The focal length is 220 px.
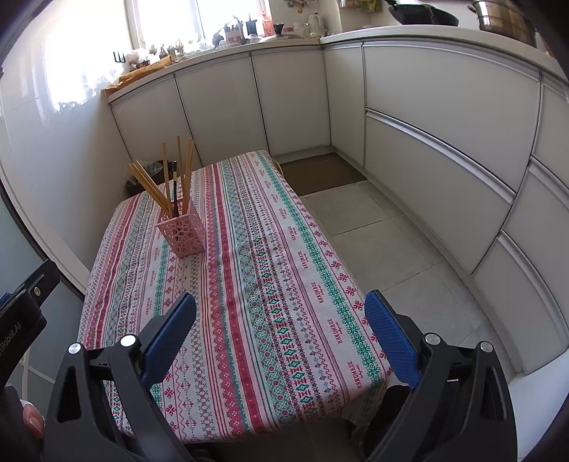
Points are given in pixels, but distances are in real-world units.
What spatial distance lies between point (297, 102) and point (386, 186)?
677 mm

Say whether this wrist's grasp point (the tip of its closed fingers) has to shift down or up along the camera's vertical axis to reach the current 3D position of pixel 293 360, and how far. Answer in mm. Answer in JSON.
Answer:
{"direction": "down", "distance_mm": 133}

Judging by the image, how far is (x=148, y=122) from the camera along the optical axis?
2.997 feet

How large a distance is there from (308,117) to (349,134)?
0.277 m

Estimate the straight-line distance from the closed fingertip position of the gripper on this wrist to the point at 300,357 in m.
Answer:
0.188

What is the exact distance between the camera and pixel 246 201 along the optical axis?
555mm

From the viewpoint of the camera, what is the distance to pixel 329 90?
1.033 metres

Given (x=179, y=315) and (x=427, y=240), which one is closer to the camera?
(x=179, y=315)

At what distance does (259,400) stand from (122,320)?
31.1cm

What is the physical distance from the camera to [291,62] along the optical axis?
2.977ft

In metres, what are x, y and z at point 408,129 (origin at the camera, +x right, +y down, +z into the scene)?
(0.458, -0.378, 0.620)

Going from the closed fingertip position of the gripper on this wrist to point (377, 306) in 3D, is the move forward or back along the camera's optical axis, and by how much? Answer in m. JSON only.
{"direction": "back", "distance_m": 0.033}

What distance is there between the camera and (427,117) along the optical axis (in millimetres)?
507

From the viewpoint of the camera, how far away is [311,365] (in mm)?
254

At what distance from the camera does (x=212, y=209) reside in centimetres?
55.3

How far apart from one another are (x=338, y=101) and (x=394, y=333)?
1.234 meters

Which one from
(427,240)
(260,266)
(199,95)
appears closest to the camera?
(260,266)

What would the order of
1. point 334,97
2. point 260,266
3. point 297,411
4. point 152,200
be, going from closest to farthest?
point 297,411
point 260,266
point 152,200
point 334,97

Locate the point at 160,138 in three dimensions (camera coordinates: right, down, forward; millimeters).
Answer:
(-668, -536, 998)

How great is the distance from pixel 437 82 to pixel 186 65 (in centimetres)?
107.9

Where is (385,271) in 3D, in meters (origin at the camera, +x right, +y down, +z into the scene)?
(0.365, 0.126, 0.698)

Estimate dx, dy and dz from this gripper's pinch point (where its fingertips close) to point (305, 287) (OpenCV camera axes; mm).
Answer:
(39, 48, 216)

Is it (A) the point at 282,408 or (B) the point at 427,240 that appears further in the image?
(B) the point at 427,240

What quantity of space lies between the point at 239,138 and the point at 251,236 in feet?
2.966

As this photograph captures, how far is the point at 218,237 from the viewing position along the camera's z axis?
0.472 meters

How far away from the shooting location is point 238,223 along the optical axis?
49.4cm

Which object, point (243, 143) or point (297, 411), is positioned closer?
point (297, 411)
